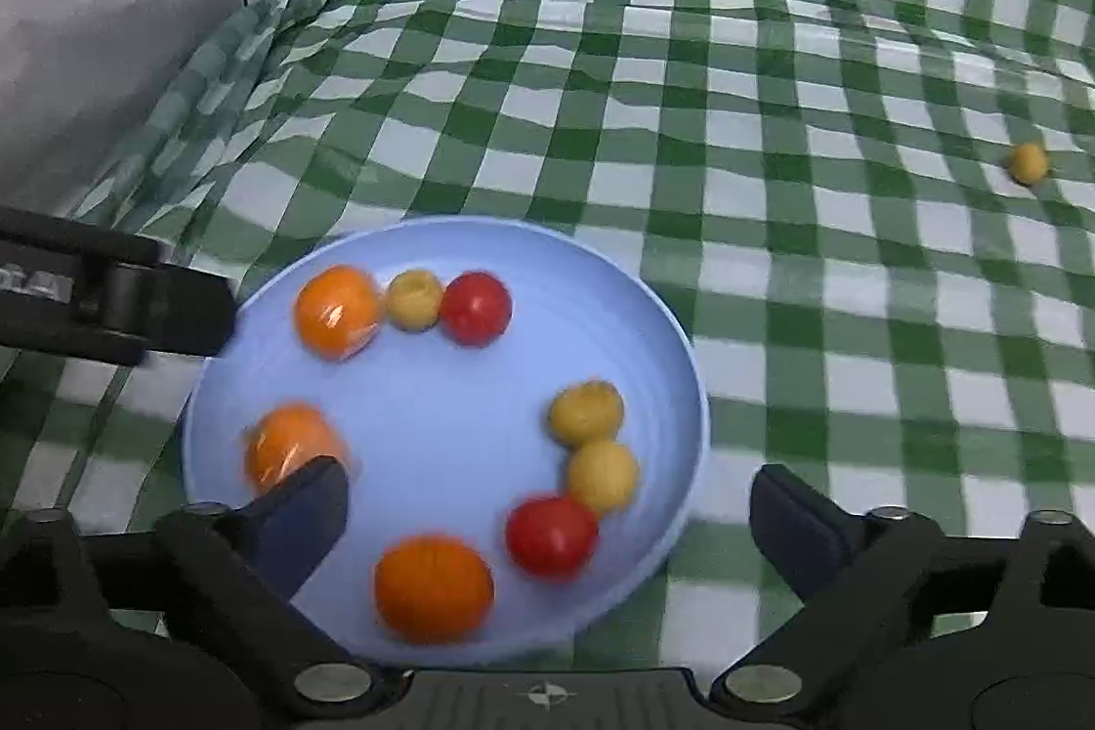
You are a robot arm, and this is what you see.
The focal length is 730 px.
Input: Judging by the image, which way, down or up, should the plate at (439, 422) go to reach the orange fruit at (434, 590)?
Output: down
Input: In the robot's view, is the red tomato-like fruit at (553, 533) wider than 0.01 m? Reply YES or NO.
Output: YES
Input: Image-space vertical direction needed to move the plate at (439, 422) onto the red tomato-like fruit at (553, 533): up or down?
Output: down
